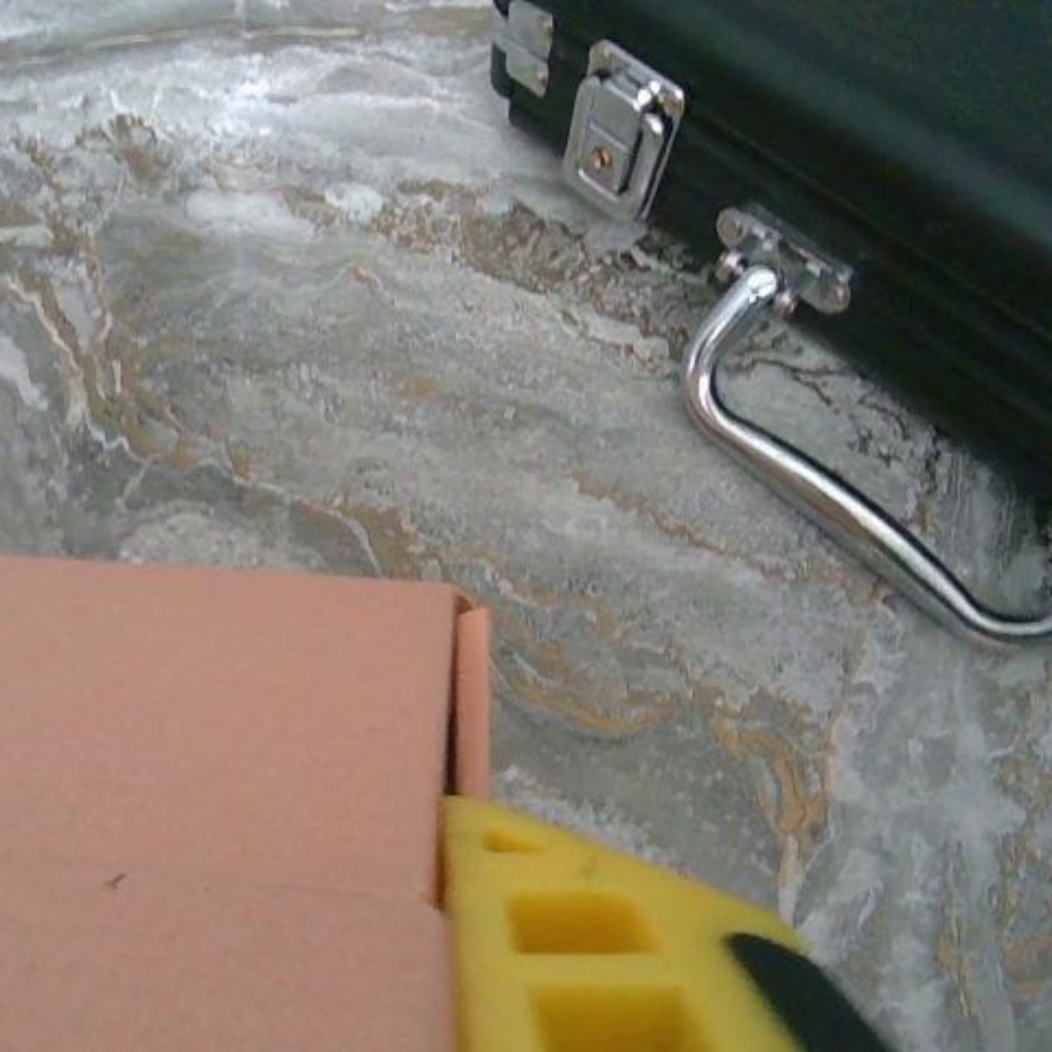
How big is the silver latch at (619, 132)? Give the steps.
Physical size ≈ 3.6 cm
Edge pixels: (596, 202), (642, 65)
Size in pixels = √((642 - 596)² + (202 - 65)²) = 145 px
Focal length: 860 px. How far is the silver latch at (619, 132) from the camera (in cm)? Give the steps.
Depth = focal length × physical size / size in pixels = 860 × 3.6 / 145 = 21.4 cm
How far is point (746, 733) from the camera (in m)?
0.18
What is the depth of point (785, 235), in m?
0.19
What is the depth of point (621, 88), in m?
0.19
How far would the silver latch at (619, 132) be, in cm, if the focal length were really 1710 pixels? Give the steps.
Depth = focal length × physical size / size in pixels = 1710 × 3.6 / 145 = 42.5 cm
